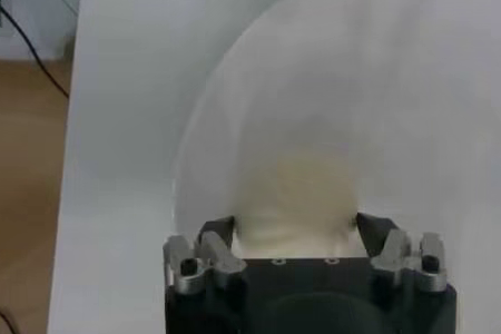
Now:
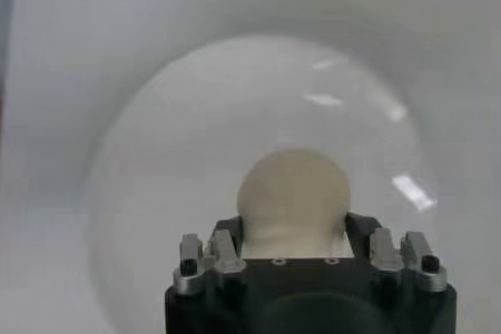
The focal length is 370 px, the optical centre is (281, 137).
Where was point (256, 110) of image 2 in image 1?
[396, 65]
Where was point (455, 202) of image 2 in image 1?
out of view
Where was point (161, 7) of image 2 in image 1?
out of view
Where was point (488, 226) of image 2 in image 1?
out of view
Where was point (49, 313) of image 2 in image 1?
[127, 310]
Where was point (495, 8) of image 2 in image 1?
out of view
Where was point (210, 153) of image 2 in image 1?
[333, 119]
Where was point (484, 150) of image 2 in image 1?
out of view
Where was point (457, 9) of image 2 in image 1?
out of view
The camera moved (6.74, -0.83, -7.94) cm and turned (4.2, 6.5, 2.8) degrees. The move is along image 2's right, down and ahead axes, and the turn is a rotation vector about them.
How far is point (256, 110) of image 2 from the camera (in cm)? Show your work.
Match in image 1: (396, 65)
Lens distortion: small
With the camera's turn undone = (396, 65) rotated by (-4.2, -6.5, -2.8) degrees = (347, 90)
Parallax in x = 347 - 256 = 91 px
Pixels from centre = 347 - 281 = 66 px
Depth = (focal length · move right - pixels from centre · move ahead) / parallax = (370 · 6.74 - 66 · (-7.94)) / 91 = (2493.8 - (-524.04)) / 91 = 3017.84 / 91 = 33.2 cm
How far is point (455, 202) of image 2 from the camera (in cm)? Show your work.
Match in image 1: out of view, so can't triangulate
Estimated depth ≈ 39.3 cm
